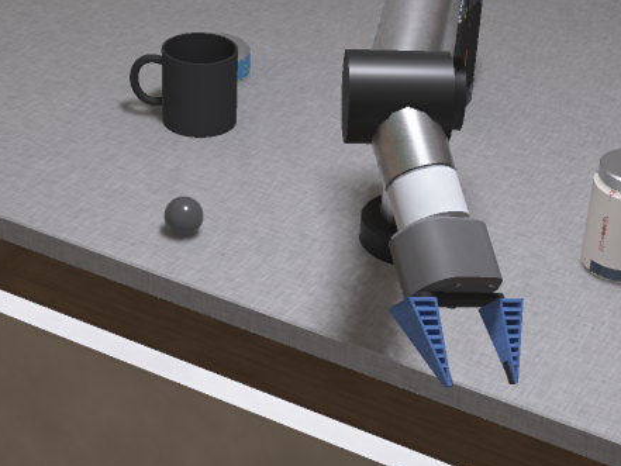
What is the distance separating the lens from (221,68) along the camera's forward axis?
1.600 meters

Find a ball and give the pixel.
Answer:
(183,216)

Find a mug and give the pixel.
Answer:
[195,86]

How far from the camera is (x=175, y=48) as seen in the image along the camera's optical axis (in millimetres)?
1653

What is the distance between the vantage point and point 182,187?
1.541m

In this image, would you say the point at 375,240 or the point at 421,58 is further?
the point at 375,240

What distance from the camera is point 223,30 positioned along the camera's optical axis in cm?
188.9

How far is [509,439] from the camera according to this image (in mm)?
2587

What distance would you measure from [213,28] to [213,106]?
300 mm

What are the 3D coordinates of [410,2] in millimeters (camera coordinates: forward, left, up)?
(1138, -79, 184)

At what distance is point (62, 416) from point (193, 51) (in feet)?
2.521

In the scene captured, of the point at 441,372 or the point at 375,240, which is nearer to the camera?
the point at 441,372

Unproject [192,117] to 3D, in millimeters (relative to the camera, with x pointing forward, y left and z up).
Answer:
(1623, 133, 130)

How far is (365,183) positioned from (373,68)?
0.503 m

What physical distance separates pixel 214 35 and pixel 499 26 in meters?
0.470

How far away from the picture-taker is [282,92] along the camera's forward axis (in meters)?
1.744

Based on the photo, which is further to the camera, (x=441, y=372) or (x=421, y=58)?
(x=421, y=58)

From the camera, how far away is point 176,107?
1624 millimetres

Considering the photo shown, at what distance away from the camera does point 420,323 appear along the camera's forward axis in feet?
3.263
